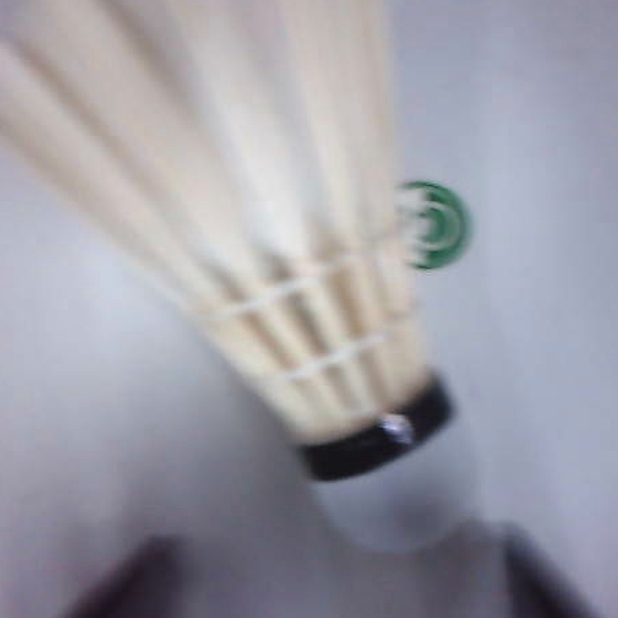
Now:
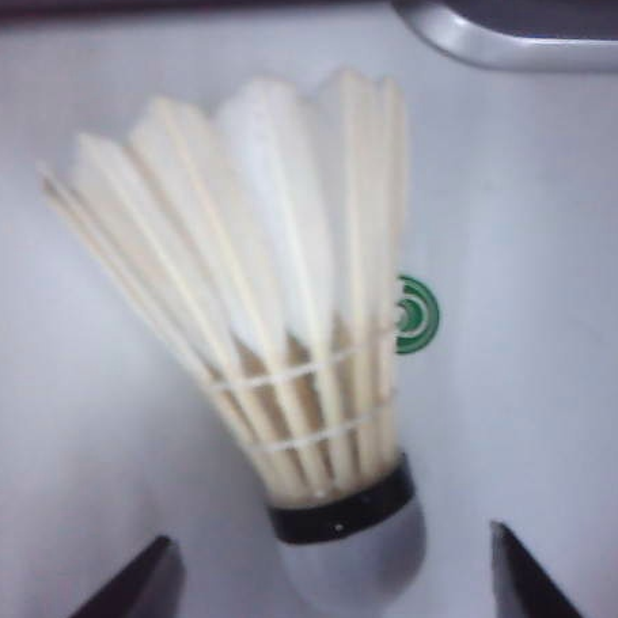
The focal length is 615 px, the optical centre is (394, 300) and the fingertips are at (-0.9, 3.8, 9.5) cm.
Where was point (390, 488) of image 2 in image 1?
[426, 409]
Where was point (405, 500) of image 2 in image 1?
[447, 420]
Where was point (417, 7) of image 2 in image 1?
out of view
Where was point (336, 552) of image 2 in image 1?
[375, 483]
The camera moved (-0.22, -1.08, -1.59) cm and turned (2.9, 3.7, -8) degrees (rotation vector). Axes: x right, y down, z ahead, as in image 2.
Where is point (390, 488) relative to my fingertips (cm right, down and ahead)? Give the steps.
In image 1: (426, 409)
Lens distortion: small
With the camera's turn undone = (426, 409) rotated by (-2.9, -3.7, 8) degrees = (369, 442)
Shift in y = 442 - 488 = -46 px
Pixels from centre = 442 - 300 = 142 px
Depth = (focal length × move down - pixels from centre × move ahead) / shift = (615 × (-1.08) - 142 × (-1.59)) / (-46) = (-664.2 - (-225.78)) / (-46) = -438.42 / (-46) = 9.5 cm
Right of the camera = (x - centre x) × depth / focal length = (390 - 394) × 9.5 / 615 = -0.1 cm
Down from the camera = (y - centre y) × depth / focal length = (488 - 300) × 9.5 / 615 = 2.9 cm
Offset = (right, down, depth) - fingertips = (-0.1, 2.9, 9.5) - (-0.9, 3.8, 9.5) = (0.8, -0.9, 0.0) cm
Between the fingers? yes
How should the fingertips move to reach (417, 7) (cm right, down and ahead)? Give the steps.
In image 1: out of view, so can't triangulate
Estimated depth ≈ 15.0 cm
Right of the camera = (x - centre x) × depth / focal length = (417 - 394) × 15.0 / 615 = 0.6 cm
Down from the camera = (y - centre y) × depth / focal length = (7 - 300) × 15.0 / 615 = -7.1 cm
Offset = (right, down, depth) - fingertips = (0.6, -7.1, 15.0) - (-0.9, 3.8, 9.5) = (1.5, -10.9, 5.5) cm
Between the fingers? no
